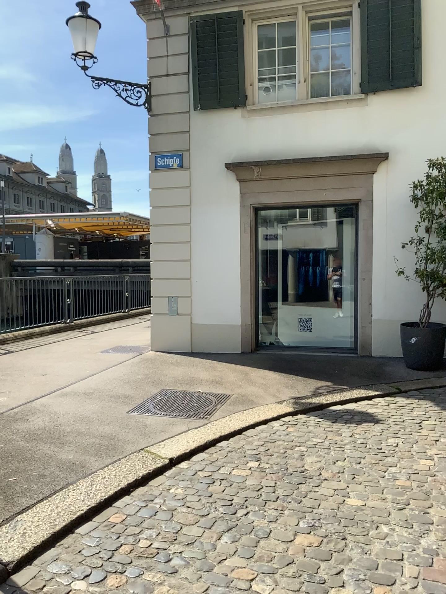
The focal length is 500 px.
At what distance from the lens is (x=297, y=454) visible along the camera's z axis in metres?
3.69

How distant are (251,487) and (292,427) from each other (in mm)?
1196

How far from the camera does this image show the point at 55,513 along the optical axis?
2912 mm

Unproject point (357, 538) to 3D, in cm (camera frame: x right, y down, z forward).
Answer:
(69, 125, 255)

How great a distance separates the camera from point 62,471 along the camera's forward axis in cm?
336

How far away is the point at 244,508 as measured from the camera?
293 cm

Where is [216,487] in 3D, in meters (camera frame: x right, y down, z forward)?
(-0.05, 1.25, 3.22)

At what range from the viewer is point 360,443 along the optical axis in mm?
3832

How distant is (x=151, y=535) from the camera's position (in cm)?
268

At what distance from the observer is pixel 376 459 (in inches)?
138

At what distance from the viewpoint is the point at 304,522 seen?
2736 mm

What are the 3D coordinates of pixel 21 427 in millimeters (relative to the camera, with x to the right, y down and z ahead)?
(-1665, 1081, 4070)

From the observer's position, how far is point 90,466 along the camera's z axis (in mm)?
3439

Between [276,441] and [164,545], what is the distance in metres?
1.60
